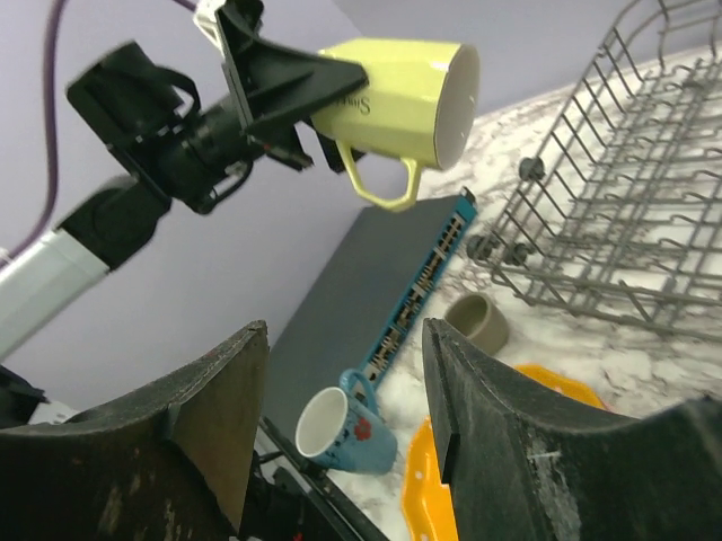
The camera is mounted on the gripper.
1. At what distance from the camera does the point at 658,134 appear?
~52.1 cm
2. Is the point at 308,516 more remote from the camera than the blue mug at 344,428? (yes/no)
Yes
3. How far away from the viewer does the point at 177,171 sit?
~37.0 cm
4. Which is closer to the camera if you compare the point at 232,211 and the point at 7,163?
The point at 7,163
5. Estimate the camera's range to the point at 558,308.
~48.6 cm
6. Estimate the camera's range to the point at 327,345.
~70.5 cm
